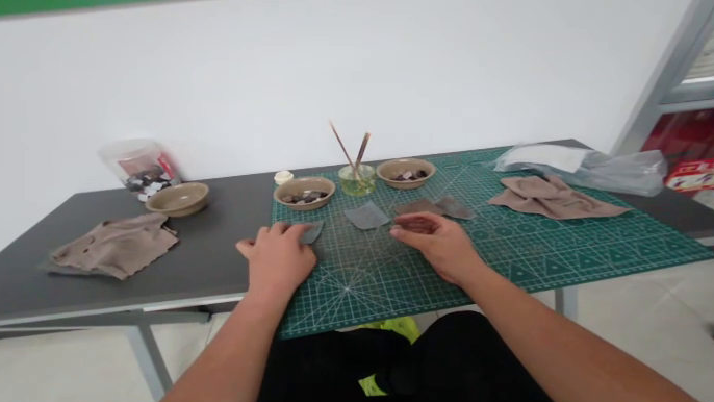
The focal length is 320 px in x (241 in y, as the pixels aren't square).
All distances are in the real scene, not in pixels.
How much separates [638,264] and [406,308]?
0.317 metres

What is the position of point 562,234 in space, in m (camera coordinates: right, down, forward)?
(0.308, 0.065, 0.489)

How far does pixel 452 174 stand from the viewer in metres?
0.671

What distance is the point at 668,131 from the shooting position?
125.6 centimetres

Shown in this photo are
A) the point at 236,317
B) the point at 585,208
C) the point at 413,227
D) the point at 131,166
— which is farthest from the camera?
the point at 131,166

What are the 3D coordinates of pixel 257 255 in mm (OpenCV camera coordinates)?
(-132, 96, 432)

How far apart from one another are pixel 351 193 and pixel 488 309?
0.360 metres

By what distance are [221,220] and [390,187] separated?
0.352m

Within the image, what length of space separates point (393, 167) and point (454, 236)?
0.939ft

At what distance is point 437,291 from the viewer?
0.426 m

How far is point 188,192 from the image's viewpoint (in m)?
0.635

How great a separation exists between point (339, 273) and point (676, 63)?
0.843 metres

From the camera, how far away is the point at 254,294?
1.264 ft

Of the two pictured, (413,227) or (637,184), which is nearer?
(413,227)

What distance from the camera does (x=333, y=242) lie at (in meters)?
0.515

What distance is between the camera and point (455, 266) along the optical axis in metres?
0.400

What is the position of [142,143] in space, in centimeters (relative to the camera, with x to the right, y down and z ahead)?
(-44.0, -15.7, 66.0)

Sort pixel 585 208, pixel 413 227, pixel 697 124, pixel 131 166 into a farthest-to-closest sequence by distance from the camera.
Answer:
pixel 697 124, pixel 131 166, pixel 585 208, pixel 413 227

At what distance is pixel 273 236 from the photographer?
0.442m

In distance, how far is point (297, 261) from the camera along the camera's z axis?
1.373 ft

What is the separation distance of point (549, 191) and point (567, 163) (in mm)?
129

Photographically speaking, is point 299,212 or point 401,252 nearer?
point 401,252

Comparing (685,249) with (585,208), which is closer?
(685,249)
